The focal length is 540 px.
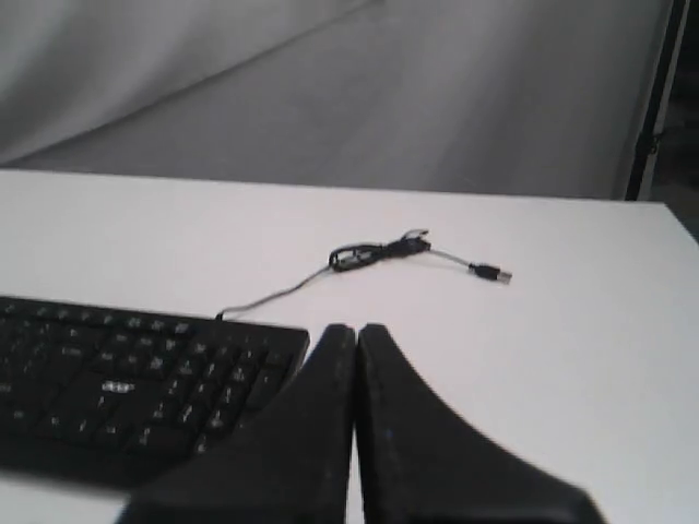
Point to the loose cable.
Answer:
(378, 252)

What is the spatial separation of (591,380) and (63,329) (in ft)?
1.313

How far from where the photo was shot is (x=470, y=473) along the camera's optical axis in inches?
2.34

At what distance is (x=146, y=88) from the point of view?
3.769 feet

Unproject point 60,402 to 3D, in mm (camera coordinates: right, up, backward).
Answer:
(-187, -105, -353)

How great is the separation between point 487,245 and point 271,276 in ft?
0.783

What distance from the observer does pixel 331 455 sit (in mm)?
66

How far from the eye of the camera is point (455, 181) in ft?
4.014

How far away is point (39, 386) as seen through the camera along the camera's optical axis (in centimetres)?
36.2

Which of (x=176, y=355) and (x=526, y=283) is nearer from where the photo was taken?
(x=176, y=355)

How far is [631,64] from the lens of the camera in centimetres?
107.5

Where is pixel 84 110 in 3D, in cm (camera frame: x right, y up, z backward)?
(-57.4, 28.3, -118.2)

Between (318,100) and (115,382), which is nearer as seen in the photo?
(115,382)

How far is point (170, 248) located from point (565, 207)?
0.473 metres

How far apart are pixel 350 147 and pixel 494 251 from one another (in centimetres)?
68.6

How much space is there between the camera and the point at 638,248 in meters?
0.585

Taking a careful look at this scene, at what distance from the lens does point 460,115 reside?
1.152 meters

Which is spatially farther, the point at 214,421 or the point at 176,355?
the point at 176,355
